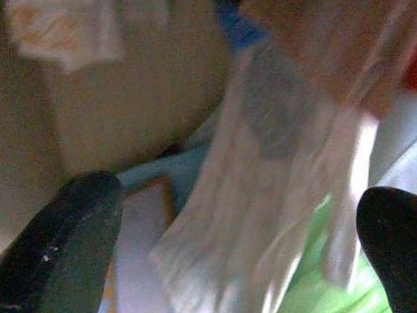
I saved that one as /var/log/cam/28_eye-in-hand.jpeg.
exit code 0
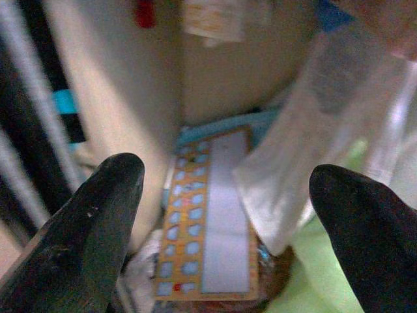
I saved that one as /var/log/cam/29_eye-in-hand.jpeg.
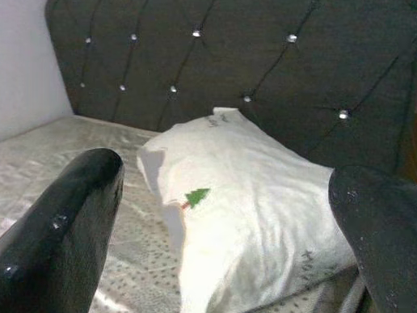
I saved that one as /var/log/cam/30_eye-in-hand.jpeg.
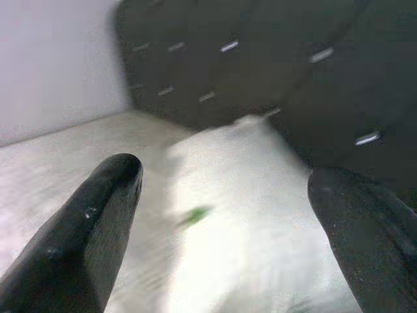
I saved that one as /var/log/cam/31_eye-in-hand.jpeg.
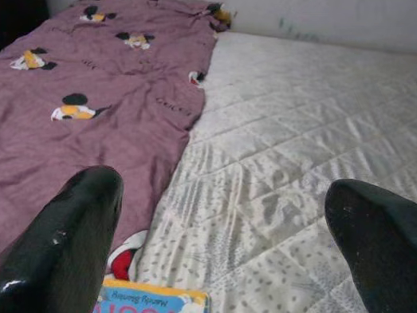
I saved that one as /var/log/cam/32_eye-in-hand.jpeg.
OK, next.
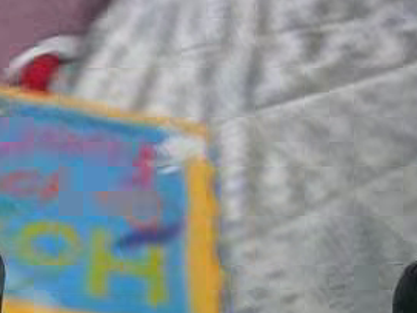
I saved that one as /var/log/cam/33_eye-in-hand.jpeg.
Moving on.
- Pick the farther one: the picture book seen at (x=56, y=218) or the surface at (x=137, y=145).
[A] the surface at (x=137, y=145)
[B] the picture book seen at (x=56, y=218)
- [A] the surface at (x=137, y=145)
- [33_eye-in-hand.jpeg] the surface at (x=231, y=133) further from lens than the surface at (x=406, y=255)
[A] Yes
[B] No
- [A] Yes
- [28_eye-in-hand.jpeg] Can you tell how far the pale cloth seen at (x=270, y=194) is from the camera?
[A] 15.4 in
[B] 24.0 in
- [A] 15.4 in
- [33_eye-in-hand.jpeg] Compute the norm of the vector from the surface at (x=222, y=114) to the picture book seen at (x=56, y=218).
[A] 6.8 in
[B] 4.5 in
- [A] 6.8 in
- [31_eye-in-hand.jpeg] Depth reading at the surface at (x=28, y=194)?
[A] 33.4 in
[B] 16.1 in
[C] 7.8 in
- [A] 33.4 in
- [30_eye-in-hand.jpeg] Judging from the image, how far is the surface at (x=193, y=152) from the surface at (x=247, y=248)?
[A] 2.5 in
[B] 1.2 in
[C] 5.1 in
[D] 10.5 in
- [D] 10.5 in
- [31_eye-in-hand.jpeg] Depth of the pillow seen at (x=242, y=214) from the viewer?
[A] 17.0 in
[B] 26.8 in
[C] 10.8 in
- [A] 17.0 in
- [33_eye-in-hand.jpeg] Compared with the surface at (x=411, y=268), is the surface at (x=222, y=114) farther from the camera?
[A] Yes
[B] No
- [A] Yes
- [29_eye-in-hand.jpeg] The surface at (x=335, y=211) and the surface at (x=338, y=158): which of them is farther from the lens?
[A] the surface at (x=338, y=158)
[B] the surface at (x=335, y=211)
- [A] the surface at (x=338, y=158)
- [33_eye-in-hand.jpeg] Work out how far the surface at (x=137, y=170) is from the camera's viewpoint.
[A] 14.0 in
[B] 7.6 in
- [A] 14.0 in
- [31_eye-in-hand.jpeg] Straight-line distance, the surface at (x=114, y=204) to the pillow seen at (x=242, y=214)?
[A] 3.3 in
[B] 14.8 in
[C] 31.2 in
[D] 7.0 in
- [B] 14.8 in
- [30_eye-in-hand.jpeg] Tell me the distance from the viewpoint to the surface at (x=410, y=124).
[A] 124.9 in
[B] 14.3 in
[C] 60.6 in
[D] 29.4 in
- [D] 29.4 in
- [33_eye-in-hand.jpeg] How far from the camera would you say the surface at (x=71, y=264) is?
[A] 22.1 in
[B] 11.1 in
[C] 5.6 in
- [B] 11.1 in
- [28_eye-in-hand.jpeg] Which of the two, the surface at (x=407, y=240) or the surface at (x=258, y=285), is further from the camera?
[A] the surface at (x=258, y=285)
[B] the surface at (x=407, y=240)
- [A] the surface at (x=258, y=285)
